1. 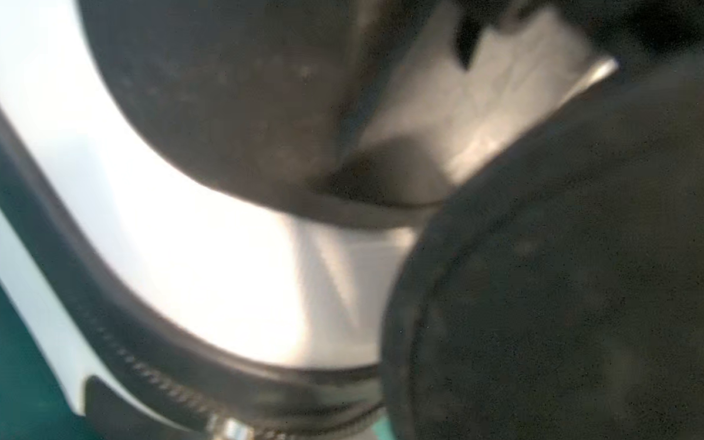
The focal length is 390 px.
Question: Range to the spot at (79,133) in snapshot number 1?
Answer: ~0.060 m

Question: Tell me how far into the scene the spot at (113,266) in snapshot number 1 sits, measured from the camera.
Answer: ~0.063 m

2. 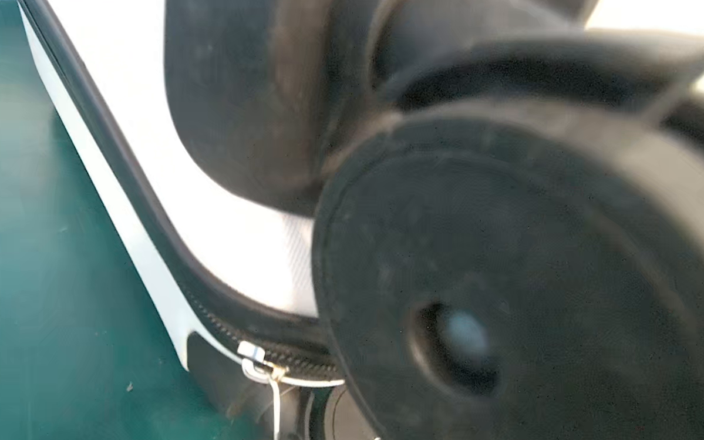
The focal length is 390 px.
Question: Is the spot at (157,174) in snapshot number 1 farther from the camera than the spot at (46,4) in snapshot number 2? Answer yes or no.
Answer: No

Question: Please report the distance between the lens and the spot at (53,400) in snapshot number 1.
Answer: ~0.132 m

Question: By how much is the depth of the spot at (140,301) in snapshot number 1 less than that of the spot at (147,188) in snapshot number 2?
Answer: 0.051 m

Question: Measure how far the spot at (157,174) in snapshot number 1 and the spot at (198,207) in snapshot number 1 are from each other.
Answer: ~0.008 m

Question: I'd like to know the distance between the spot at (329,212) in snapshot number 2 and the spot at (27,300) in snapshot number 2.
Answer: ~0.198 m

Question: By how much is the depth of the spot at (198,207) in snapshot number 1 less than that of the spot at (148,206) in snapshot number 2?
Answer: 0.054 m

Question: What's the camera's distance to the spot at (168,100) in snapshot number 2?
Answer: ~0.079 m

